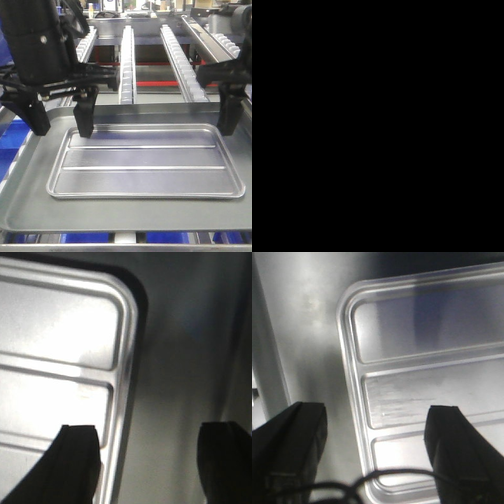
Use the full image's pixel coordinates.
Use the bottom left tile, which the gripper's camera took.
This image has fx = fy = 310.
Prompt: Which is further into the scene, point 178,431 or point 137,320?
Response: point 178,431

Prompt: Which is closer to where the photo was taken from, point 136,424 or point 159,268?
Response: point 159,268

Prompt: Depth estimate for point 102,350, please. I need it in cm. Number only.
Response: 14.6

